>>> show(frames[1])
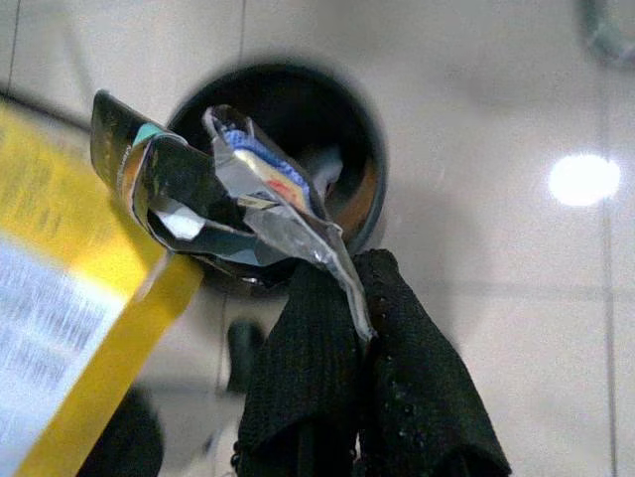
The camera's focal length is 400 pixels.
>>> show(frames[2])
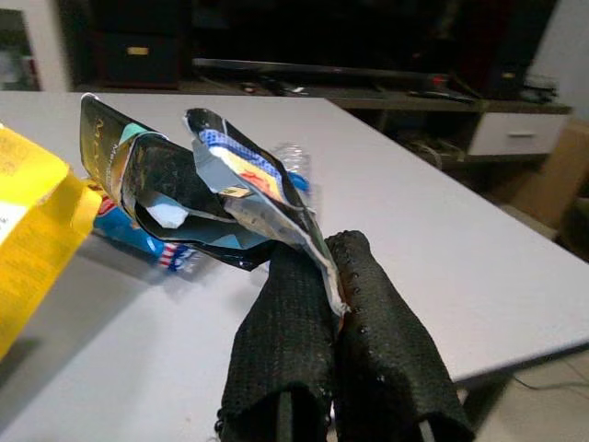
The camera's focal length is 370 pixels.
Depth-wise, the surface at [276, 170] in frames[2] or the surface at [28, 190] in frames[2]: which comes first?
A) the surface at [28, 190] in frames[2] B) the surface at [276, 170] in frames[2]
B)
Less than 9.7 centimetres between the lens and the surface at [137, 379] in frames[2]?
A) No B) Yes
A)
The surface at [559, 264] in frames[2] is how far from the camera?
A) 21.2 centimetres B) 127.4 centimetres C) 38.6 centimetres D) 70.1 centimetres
C)
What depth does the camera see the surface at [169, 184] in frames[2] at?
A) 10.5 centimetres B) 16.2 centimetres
A)
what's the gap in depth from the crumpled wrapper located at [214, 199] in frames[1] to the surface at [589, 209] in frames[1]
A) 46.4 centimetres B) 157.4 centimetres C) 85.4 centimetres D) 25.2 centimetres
A)
